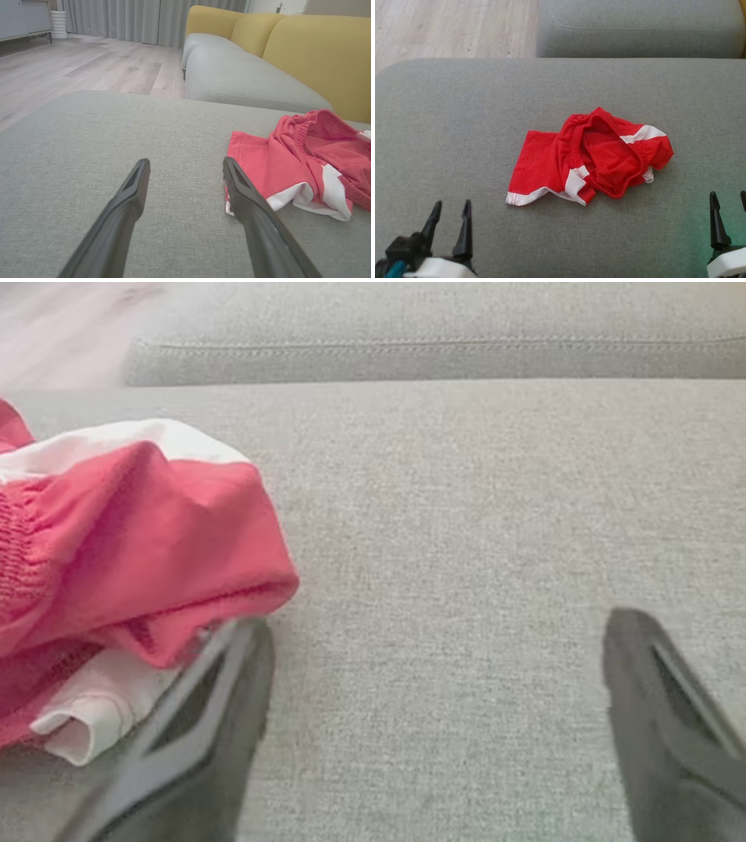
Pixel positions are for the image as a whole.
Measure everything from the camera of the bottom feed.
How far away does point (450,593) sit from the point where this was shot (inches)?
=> Approx. 10.4 inches.
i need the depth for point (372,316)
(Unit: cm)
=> Approx. 66.6 centimetres.
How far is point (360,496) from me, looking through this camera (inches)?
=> Approx. 12.6 inches.
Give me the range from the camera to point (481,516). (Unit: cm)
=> Approx. 30.2 centimetres.
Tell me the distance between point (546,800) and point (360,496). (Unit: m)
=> Approx. 0.155 metres.
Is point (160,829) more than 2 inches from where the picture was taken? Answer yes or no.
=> Yes.
